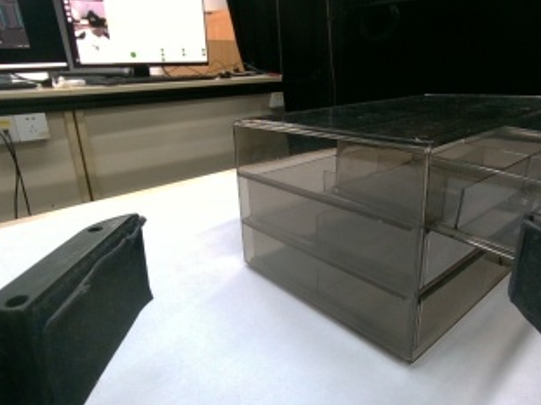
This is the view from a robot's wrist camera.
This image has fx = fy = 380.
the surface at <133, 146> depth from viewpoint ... 49.8 in
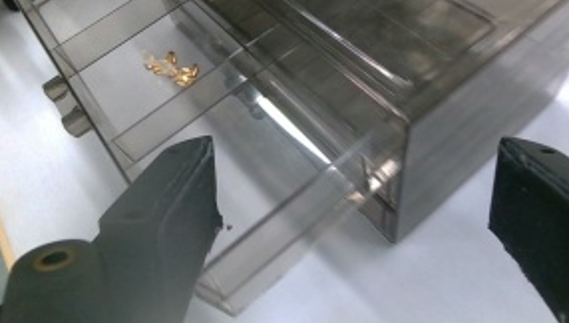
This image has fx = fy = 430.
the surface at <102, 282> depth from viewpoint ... 2.5 in
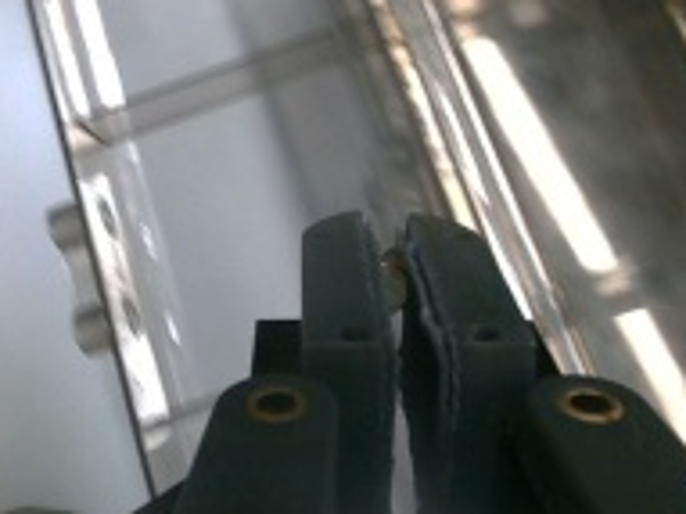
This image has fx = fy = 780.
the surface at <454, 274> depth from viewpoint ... 3.6 in
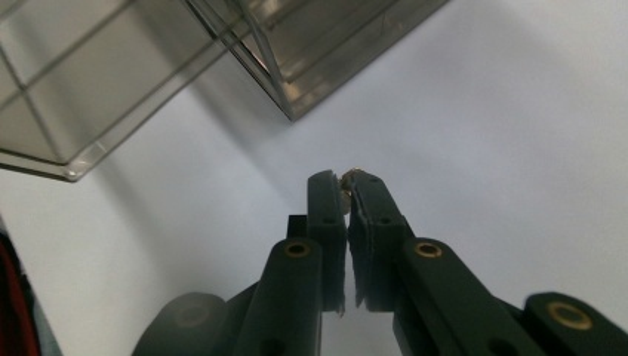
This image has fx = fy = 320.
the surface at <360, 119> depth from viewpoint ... 6.4 in
